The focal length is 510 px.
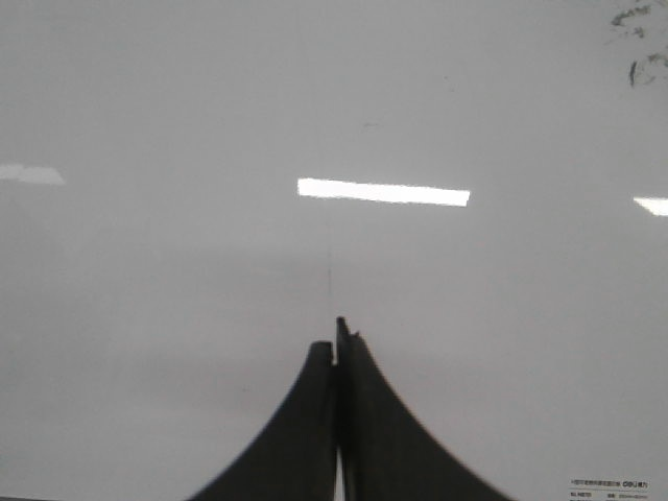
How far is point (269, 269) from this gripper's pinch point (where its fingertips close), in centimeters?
20.7

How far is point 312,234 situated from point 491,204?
111 millimetres

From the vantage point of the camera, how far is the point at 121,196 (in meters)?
0.318

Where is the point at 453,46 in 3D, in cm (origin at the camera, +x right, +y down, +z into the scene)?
(7.4, -11.6, 31.4)

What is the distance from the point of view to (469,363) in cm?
32.0

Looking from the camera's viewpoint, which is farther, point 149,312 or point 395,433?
point 149,312

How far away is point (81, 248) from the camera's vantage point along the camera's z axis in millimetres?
319

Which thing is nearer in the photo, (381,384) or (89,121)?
(381,384)

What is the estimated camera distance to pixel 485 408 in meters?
0.321

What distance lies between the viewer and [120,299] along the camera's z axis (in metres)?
0.320

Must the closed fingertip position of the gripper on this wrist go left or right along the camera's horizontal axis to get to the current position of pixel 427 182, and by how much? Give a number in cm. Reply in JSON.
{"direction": "right", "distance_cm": 5.7}

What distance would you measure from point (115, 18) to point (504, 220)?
0.876 ft

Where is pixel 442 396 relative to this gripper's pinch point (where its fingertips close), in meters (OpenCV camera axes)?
(0.066, 0.066, 0.204)

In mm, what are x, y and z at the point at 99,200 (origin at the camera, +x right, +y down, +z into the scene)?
(-142, -23, 318)

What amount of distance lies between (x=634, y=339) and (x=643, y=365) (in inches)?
0.68

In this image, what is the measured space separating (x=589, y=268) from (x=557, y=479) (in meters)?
0.133

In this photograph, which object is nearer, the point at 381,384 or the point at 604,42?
the point at 381,384

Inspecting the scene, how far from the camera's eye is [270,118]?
1.035 ft

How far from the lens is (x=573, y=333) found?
0.320 metres

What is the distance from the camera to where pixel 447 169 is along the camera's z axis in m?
0.316

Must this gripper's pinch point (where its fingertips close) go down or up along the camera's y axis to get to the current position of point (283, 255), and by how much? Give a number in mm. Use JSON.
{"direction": "up", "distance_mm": 22}

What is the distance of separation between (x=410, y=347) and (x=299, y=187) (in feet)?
0.397

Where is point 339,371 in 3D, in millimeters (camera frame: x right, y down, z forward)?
(2, 25, 97)

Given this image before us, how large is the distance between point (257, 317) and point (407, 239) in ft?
0.346

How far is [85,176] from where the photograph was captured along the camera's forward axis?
1.042ft
